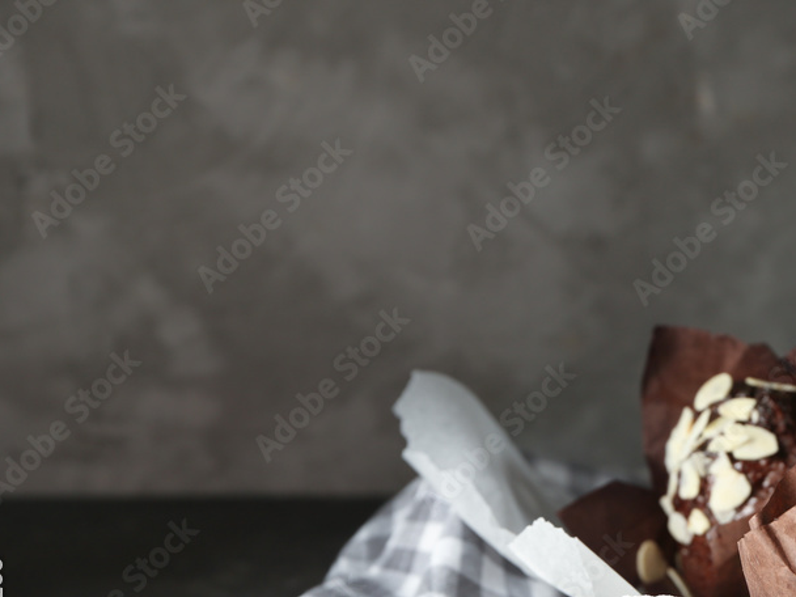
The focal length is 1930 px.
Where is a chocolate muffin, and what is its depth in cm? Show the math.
Pixel: (728, 460)
Endpoints: (644, 580), (767, 381)
Apparent size = sqrt((767 - 644)**2 + (580 - 381)**2) = 234 px
Actual size ~ 6.6 cm
Distance = focal length * actual size / apparent size = 1930 * 6.6 / 234 = 54.4 cm
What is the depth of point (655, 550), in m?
0.570
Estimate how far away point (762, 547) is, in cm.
43.6
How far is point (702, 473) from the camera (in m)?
0.541
